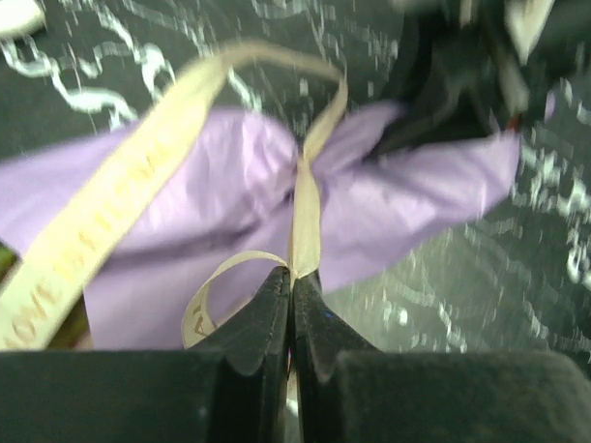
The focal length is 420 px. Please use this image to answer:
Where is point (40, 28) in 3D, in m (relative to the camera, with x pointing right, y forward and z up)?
(-0.160, 0.262, 0.121)

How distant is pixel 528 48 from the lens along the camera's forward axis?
16.0 centimetres

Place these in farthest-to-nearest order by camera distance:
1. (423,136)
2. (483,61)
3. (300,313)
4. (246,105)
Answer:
(246,105)
(423,136)
(483,61)
(300,313)

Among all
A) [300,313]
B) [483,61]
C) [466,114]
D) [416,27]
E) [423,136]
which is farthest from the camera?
[423,136]

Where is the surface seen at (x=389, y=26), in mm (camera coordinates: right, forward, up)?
(69, 308, 143)

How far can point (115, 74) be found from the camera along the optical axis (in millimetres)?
268

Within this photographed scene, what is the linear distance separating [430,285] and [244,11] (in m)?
0.23

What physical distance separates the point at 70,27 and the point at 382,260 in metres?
0.25

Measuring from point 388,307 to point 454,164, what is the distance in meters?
0.10

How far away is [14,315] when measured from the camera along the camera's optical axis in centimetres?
17.5

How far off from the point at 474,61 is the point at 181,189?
0.14 meters

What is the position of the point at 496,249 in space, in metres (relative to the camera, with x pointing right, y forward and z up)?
(0.149, 0.308, -0.021)

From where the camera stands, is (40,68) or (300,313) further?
(40,68)

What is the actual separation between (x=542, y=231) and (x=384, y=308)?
14.1cm

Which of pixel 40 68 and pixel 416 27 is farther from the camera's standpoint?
pixel 40 68

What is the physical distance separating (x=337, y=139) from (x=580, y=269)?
221mm

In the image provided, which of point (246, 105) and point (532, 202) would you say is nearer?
point (246, 105)

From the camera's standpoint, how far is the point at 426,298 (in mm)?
294

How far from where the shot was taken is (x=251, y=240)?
0.23 m

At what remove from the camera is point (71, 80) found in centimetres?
26.3

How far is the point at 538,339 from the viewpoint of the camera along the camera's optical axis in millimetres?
308

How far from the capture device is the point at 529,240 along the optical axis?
1.031 feet

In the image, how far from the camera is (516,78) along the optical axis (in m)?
0.16
